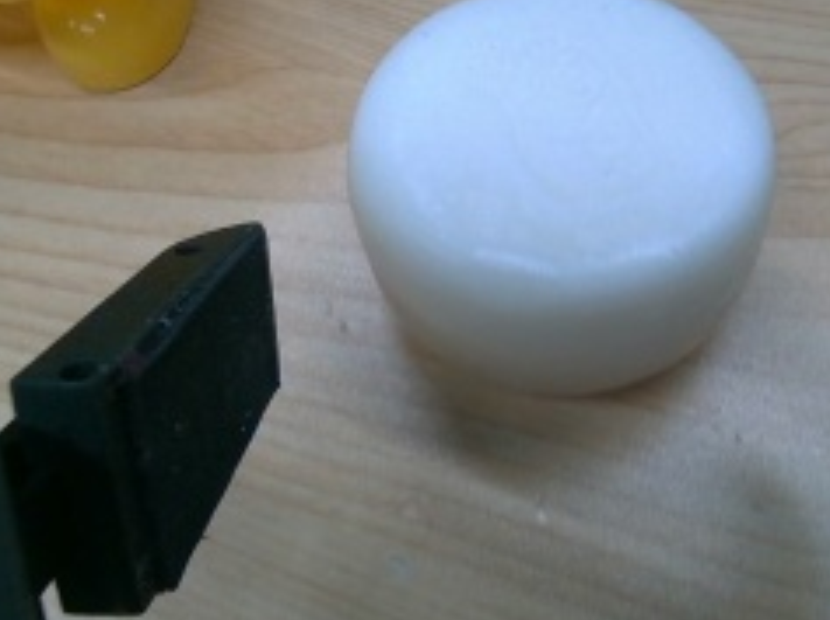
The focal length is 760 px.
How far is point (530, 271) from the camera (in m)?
0.10
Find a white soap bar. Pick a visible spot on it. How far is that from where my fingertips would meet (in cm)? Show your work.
Where the fingertips would meet: at (570, 282), depth ≈ 11.2 cm
White soap bar: at (565, 138), depth ≈ 10.9 cm
Ahead = object depth − fingertip depth = 10.9 − 11.2 = -0.3 cm
Right of the fingertips ≈ -0.1 cm
Down from the fingertips ≈ -2.1 cm
Straight-line distance = √(ahead² + right² + down²) = √((-0.3)² + (-0.1)² + (-2.1)²) = 2.1 cm
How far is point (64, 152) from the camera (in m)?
0.16
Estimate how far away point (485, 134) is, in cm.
11.0
